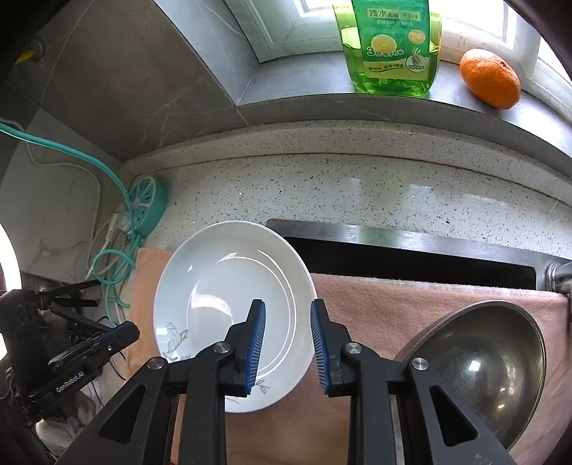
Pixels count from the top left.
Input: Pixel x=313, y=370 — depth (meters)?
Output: 0.170 m.
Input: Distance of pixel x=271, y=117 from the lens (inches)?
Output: I'd estimate 9.1 in.
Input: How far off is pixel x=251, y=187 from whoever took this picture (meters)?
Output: Looks like 0.284 m.
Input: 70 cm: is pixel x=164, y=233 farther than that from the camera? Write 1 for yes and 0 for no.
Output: 0
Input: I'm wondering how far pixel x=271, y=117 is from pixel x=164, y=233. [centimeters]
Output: Straight line: 23.9 cm.
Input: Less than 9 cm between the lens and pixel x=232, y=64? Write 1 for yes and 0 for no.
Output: 0
